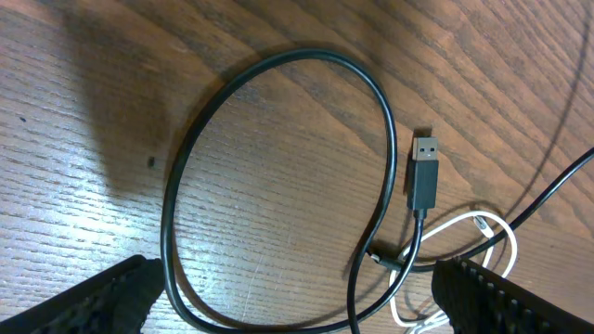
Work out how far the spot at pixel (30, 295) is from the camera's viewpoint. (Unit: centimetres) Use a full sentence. The picture puts the spot at pixel (30, 295) at a depth of 12.4 cm.
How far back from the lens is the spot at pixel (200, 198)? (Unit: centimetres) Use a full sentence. The scene depth at the spot at pixel (200, 198) is 13.5 cm.
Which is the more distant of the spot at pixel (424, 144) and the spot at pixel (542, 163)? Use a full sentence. Of the spot at pixel (424, 144) and the spot at pixel (542, 163), the camera is farther from the spot at pixel (542, 163).
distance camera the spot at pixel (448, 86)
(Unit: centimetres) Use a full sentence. The spot at pixel (448, 86) is at a depth of 16.0 cm.
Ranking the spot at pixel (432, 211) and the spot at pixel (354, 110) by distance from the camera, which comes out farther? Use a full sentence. Measured from the camera, the farther of the spot at pixel (432, 211) and the spot at pixel (354, 110) is the spot at pixel (432, 211).
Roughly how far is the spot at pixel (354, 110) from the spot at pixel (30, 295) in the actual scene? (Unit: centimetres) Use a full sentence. A string stretched from the spot at pixel (354, 110) to the spot at pixel (30, 295) would measure 16.2 cm.
